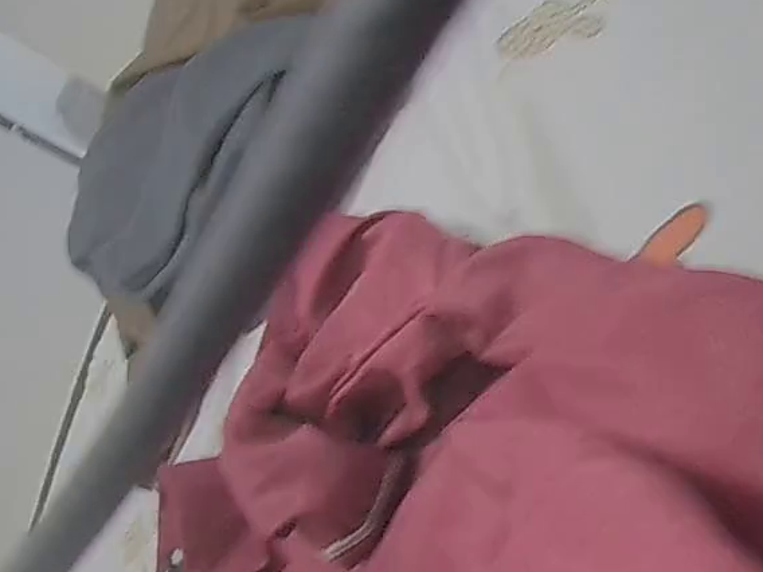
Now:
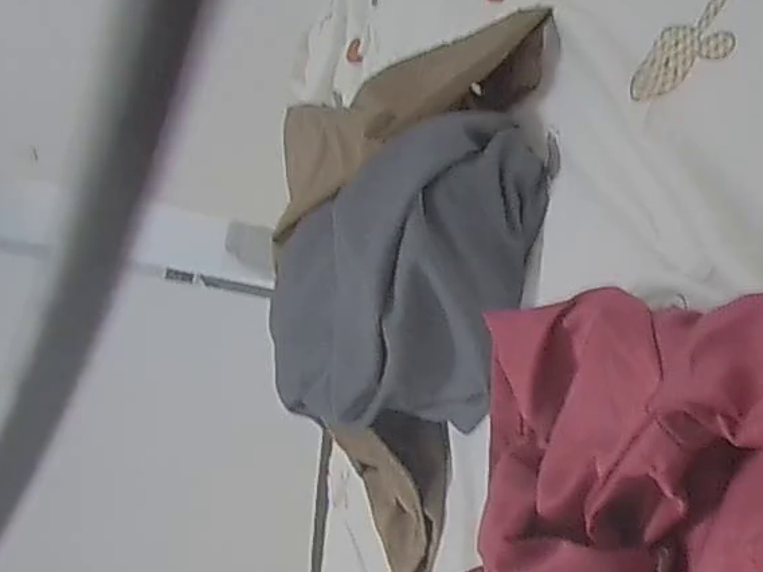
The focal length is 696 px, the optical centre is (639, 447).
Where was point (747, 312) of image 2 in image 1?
[527, 246]
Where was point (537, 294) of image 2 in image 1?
[351, 205]
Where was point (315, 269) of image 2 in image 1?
[141, 128]
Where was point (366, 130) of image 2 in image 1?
[238, 6]
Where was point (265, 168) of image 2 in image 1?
[125, 29]
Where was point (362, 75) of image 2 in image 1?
out of view
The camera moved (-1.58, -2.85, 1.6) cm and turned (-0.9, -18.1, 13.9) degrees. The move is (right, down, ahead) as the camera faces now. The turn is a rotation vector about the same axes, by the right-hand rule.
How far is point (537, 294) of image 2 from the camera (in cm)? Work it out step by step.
In image 1: (351, 205)
Lens distortion: too large to triangulate
Depth: about 45.7 cm
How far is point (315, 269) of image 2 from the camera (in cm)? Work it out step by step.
In image 1: (141, 128)
Lens distortion: too large to triangulate
Depth: about 50.9 cm
